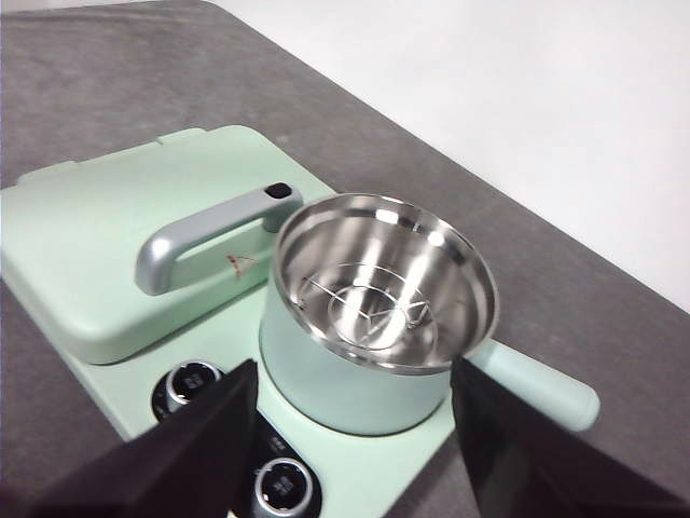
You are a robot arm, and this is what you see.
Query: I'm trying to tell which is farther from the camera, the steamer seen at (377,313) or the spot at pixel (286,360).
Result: steamer seen at (377,313)
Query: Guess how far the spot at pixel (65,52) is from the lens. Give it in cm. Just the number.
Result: 68.3
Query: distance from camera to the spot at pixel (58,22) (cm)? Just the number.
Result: 74.0
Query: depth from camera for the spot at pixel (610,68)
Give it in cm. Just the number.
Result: 56.6
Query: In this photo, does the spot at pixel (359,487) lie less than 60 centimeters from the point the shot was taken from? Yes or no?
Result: Yes
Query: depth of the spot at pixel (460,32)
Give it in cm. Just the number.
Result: 66.0
